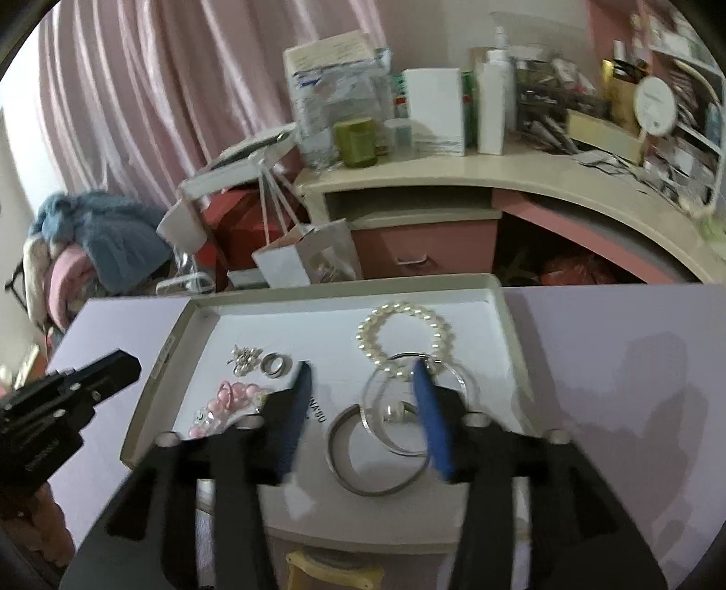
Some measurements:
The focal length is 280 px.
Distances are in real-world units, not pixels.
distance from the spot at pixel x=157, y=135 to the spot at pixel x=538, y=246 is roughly 130.3 centimeters
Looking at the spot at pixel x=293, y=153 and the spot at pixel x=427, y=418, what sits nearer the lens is the spot at pixel x=427, y=418.
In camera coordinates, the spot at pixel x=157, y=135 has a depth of 67.3 centimeters.
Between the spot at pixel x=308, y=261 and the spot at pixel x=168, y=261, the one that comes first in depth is the spot at pixel x=308, y=261.
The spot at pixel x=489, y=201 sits 52.7 centimeters from the camera.
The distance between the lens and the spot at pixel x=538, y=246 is 72.5 centimeters.
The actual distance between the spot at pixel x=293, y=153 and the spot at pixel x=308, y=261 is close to 25.3 centimeters.
